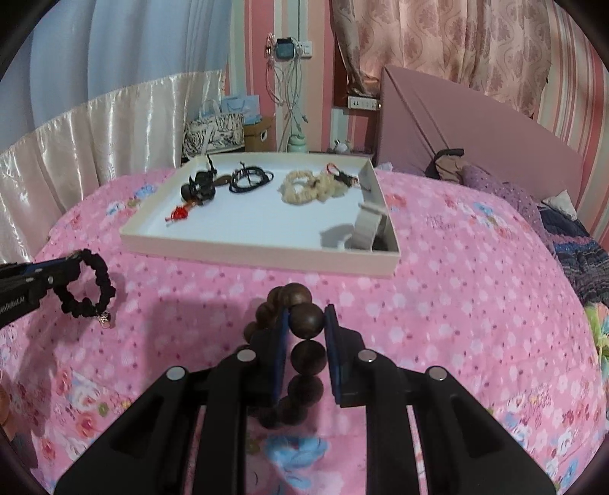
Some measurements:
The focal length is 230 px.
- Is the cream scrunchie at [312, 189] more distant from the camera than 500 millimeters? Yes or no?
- no
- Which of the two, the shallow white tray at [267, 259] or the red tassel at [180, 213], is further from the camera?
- I think the red tassel.
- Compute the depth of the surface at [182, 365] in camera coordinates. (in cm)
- That's 15.5 centimeters.
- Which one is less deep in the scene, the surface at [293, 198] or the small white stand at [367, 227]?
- Closer: the small white stand at [367, 227]
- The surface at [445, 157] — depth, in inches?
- Roughly 36.8 inches from the viewpoint.
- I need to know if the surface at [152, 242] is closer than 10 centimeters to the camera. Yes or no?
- no
